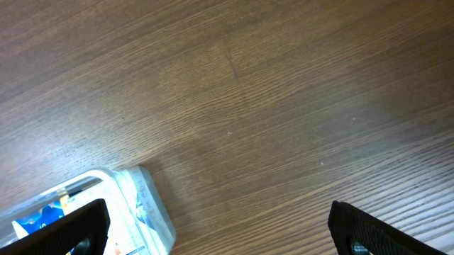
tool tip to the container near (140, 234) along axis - 0.106 m
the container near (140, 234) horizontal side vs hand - left
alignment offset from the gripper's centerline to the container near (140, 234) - left 0.092 m and down 0.139 m
